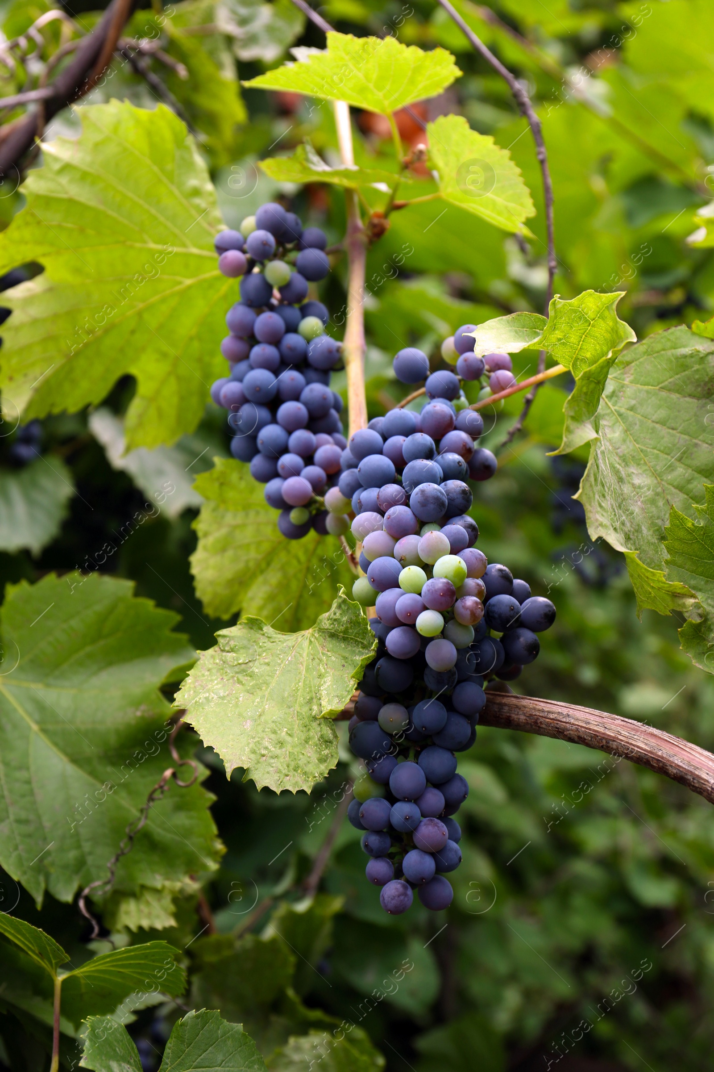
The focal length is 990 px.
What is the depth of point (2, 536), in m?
0.54
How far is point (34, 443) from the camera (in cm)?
58.6
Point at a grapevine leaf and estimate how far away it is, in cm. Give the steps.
Location: (365, 72)
Edge pixels: (245, 83), (459, 72)
Size in pixels = sqrt((459 - 245)^2 + (83 - 72)^2) = 214 px
Physical size: about 8.6 cm
Depth = focal length * physical size / size in pixels = 990 * 8.6 / 214 = 39.8 cm
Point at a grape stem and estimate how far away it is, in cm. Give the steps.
Location: (353, 284)
Edge pixels: (344, 101), (357, 429)
Size in pixels = sqrt((357 - 344)^2 + (429 - 101)^2) = 328 px
Physical size: about 14.3 cm
Depth = focal length * physical size / size in pixels = 990 * 14.3 / 328 = 43.2 cm
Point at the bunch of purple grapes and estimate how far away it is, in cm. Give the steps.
Location: (424, 634)
Edge pixels: (411, 351), (420, 899)
Size in pixels = sqrt((420 - 411)^2 + (899 - 351)^2) = 548 px
Physical size: about 18.6 cm
Depth = focal length * physical size / size in pixels = 990 * 18.6 / 548 = 33.6 cm
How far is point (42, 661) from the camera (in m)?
0.48
